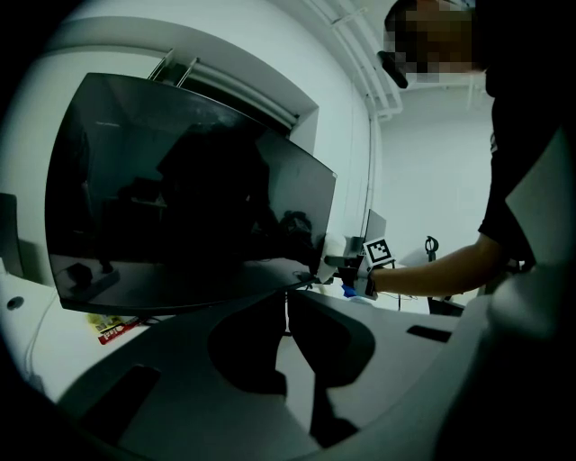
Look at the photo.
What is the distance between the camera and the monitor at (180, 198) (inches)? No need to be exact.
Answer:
~6 inches.
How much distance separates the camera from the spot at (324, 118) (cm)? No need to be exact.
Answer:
~71 centimeters.
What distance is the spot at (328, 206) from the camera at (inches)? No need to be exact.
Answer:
~16 inches.
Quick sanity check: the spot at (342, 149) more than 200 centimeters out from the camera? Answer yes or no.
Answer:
No.
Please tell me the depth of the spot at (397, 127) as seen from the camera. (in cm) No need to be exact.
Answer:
~131 centimeters.
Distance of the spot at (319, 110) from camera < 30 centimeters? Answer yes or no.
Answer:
No.
